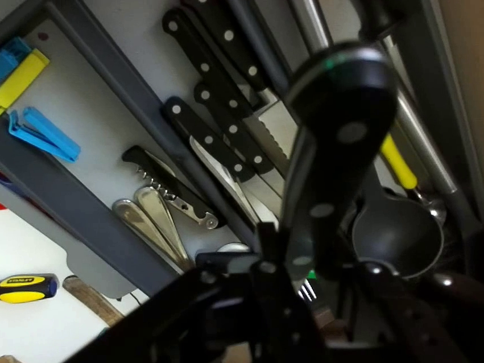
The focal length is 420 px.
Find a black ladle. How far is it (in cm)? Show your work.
Pixel: (396, 228)
Endpoints: (361, 208), (431, 264)
Size in the image = √((431 − 361)² + (264 − 208)²) = 90 px
Physical size ≈ 8.4 cm
Distance from the camera = focal length × physical size / size in the image = 420 × 8.4 / 90 = 39.2 cm
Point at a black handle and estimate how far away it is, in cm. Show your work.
Pixel: (224, 17)
Endpoints: (219, 47), (241, 29)
Size in the image = √((241 − 219)² + (47 − 29)²) = 28 px
Physical size ≈ 2.1 cm
Distance from the camera = focal length × physical size / size in the image = 420 × 2.1 / 28 = 31.5 cm
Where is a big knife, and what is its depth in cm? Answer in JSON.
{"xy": [272, 126], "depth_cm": 36.9}
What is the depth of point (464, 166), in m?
0.388
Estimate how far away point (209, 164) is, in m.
0.392
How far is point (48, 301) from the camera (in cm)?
50.0
